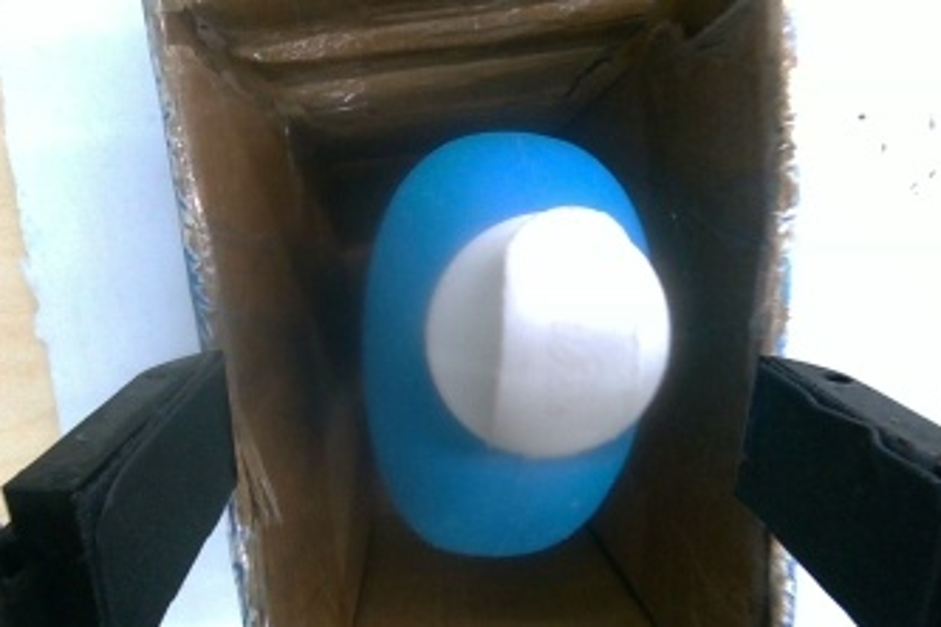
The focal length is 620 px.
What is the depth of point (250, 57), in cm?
13.2
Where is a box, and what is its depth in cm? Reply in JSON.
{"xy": [317, 91], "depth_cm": 16.0}
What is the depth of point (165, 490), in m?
0.073
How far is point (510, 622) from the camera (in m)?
0.180
